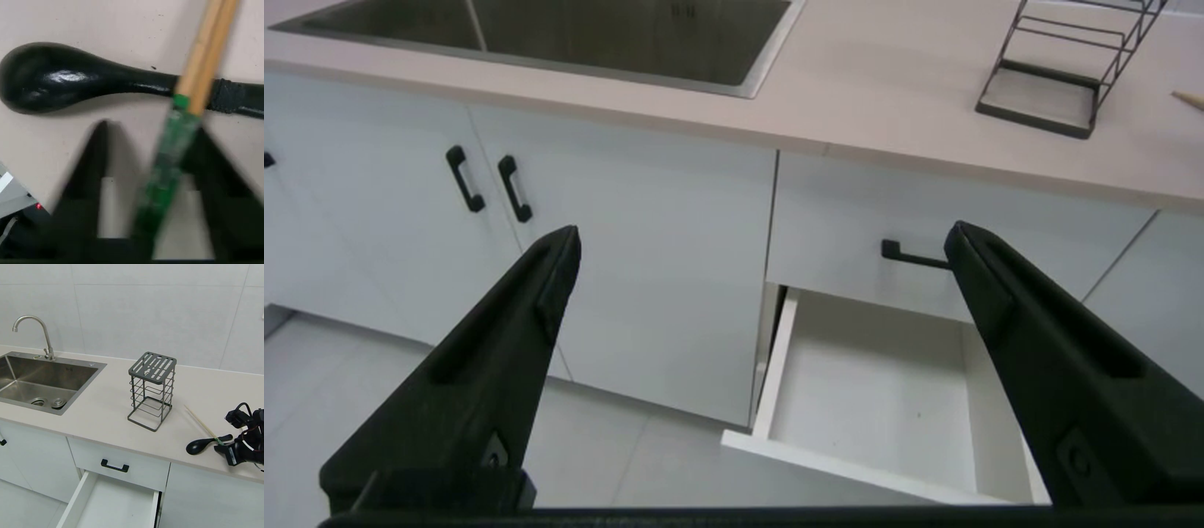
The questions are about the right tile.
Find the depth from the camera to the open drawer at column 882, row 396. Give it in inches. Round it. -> 30
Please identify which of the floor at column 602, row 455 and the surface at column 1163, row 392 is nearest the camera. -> surface at column 1163, row 392
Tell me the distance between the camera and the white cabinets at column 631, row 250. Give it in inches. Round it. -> 27
